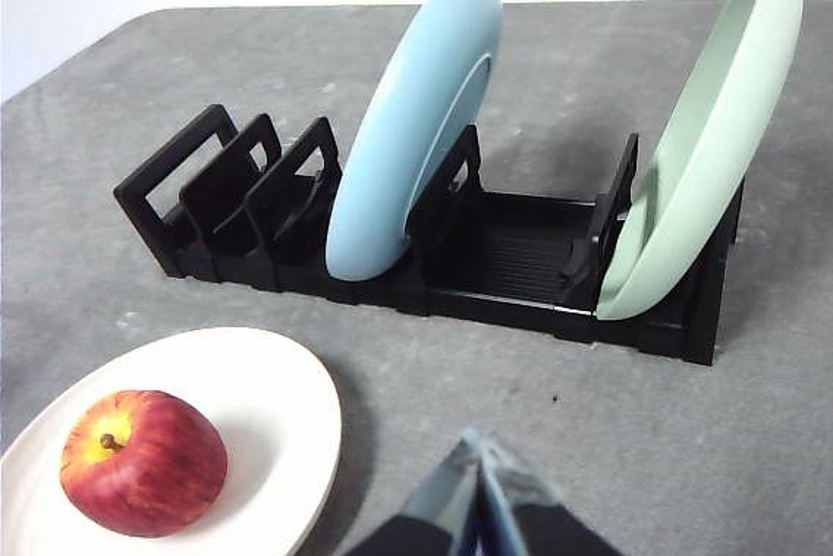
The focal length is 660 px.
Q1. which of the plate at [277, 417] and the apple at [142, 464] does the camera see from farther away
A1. the plate

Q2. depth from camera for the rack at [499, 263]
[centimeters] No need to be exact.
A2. 45 centimeters

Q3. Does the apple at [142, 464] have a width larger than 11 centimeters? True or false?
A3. false

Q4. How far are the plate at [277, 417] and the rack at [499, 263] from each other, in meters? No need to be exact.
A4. 0.17 meters

